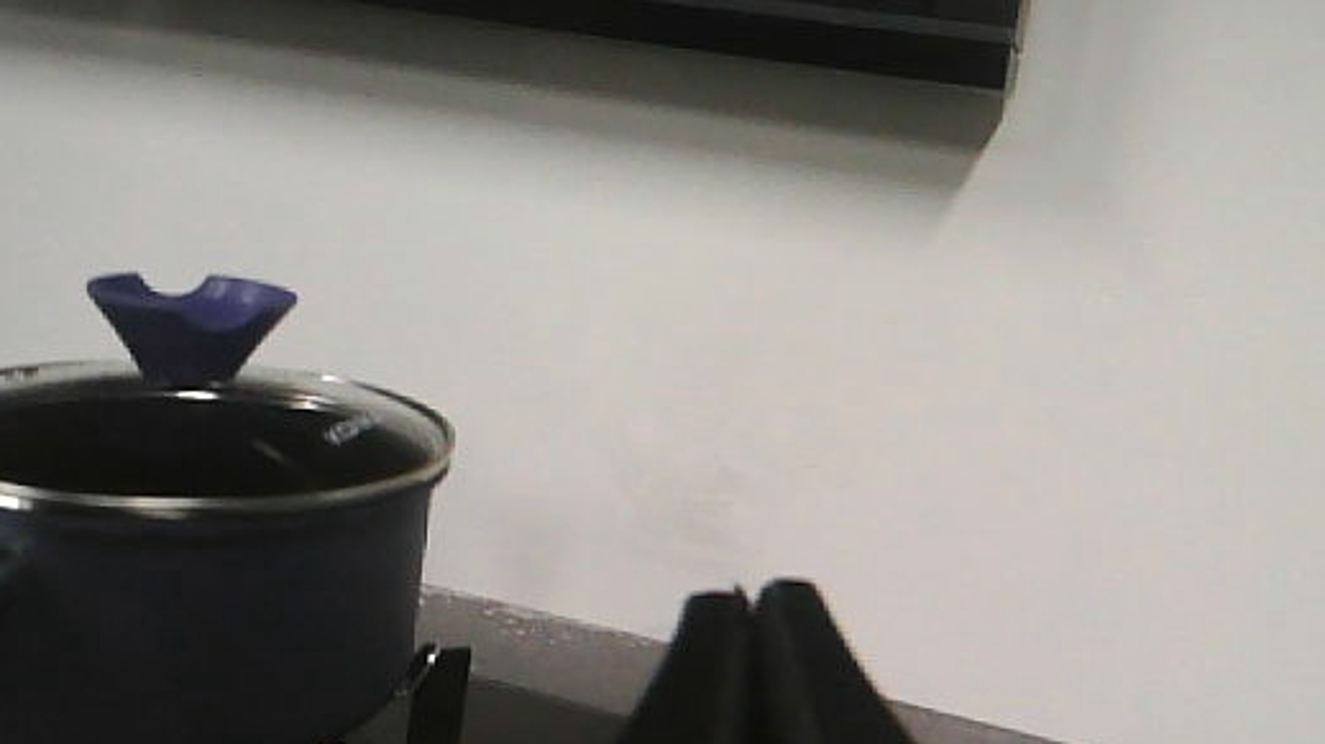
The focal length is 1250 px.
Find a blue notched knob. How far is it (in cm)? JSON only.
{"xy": [195, 338], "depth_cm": 39.9}
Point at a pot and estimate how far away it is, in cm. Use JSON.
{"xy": [182, 543], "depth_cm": 33.9}
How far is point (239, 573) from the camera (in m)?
0.348
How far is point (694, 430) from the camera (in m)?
0.654
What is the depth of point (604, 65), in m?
0.641
